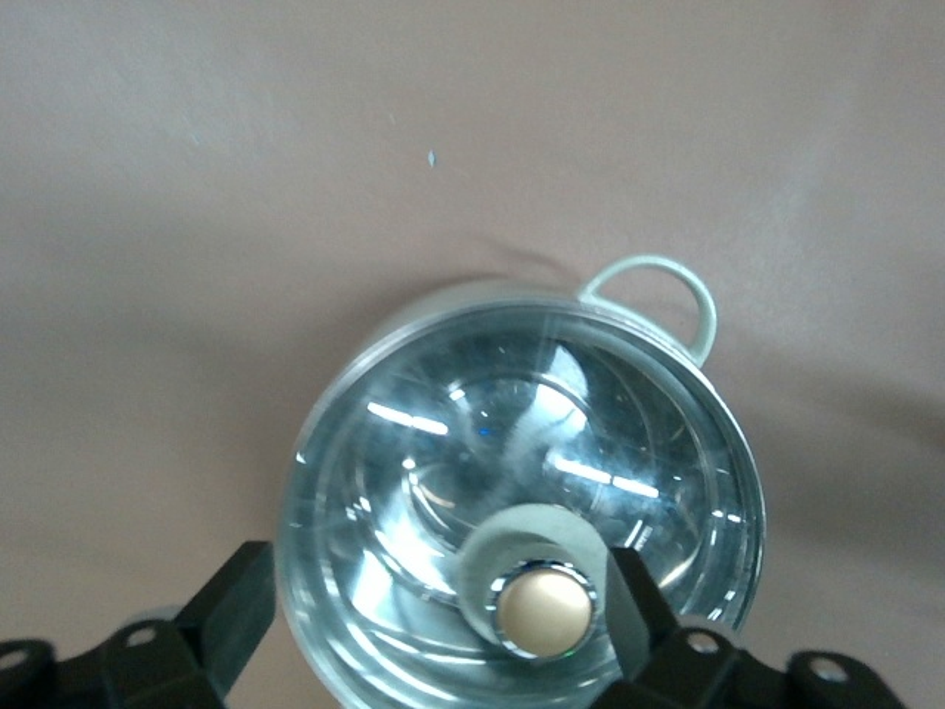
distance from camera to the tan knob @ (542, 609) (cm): 22.8
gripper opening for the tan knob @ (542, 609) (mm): 36
